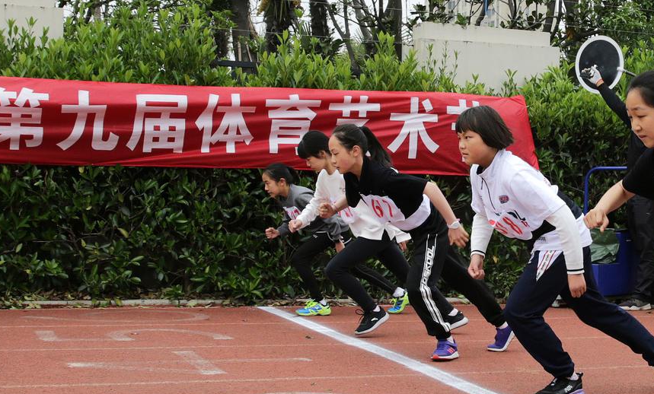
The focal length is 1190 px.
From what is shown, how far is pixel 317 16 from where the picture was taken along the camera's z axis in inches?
1268

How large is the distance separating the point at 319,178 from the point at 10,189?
112 inches

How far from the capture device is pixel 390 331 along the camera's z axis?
10.2 m

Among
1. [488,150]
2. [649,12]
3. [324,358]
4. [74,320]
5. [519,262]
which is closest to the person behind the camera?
[488,150]

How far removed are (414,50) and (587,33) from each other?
1689cm

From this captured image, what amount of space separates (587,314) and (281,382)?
1.96 meters

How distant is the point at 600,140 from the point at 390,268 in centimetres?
422

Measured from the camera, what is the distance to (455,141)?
12375 millimetres

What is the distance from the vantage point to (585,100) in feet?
42.3

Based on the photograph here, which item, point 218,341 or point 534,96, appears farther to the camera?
point 534,96

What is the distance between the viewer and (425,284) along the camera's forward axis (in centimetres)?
855

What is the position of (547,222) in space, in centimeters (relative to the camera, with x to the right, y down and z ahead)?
(131, 15, 705)

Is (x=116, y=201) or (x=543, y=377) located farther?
(x=116, y=201)

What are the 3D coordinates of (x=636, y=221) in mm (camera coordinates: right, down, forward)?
(3169, 248, 12037)

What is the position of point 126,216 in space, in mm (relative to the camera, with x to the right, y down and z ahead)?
(-1911, 196, 11614)

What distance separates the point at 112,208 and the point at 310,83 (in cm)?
237

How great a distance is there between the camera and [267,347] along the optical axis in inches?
358

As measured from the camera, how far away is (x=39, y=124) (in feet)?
36.5

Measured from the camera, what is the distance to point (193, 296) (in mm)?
11890

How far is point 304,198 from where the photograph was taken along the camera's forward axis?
37.1ft

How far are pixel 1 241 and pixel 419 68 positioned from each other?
15.6 feet

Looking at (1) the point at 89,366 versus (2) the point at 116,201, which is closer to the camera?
(1) the point at 89,366

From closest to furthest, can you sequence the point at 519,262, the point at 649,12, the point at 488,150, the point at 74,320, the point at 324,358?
the point at 488,150 → the point at 324,358 → the point at 74,320 → the point at 519,262 → the point at 649,12
